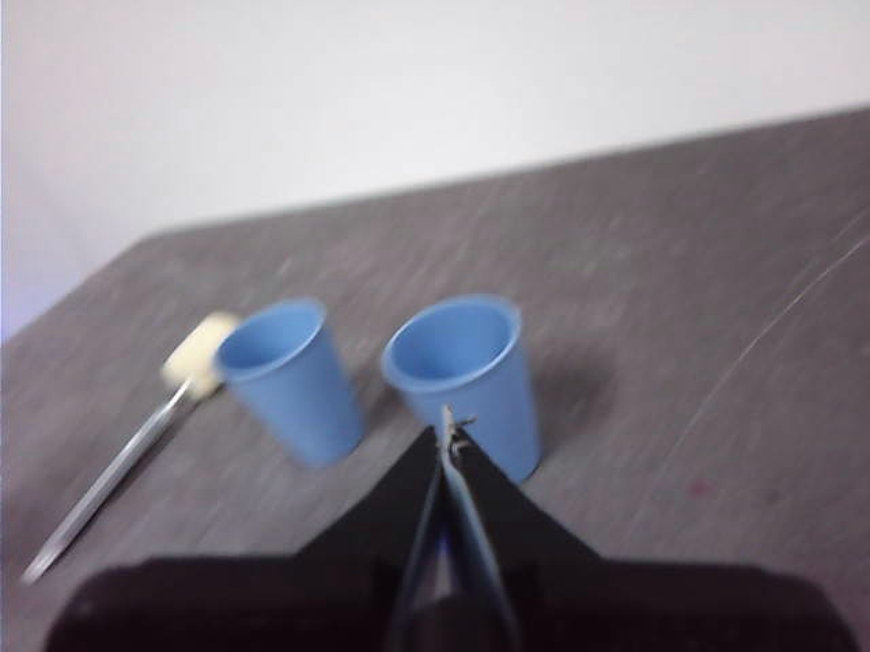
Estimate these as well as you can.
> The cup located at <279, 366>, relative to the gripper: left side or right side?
Confirmed: left.
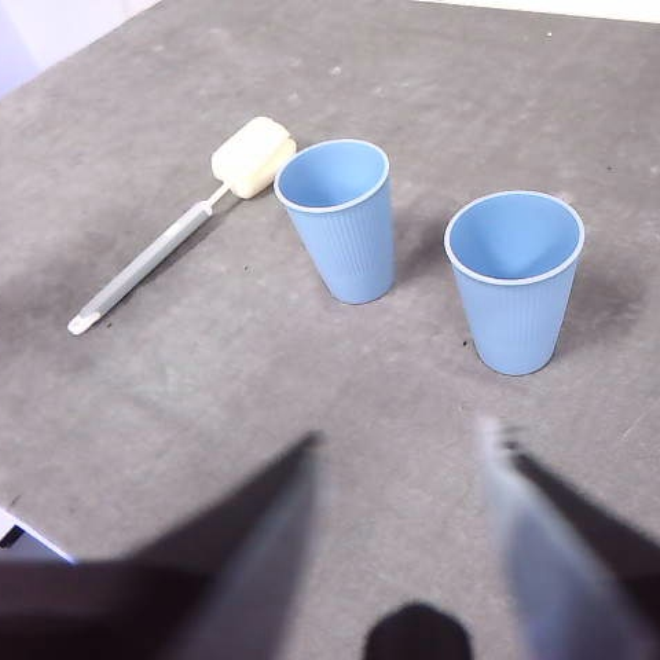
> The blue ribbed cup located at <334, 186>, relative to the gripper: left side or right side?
Confirmed: left.
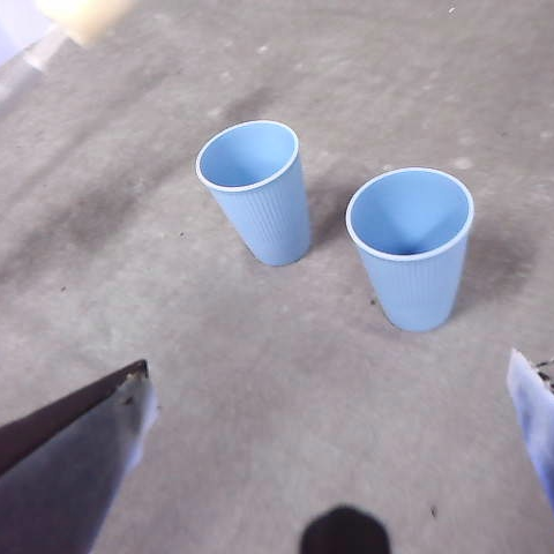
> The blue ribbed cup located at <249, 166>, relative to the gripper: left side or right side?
Confirmed: left.
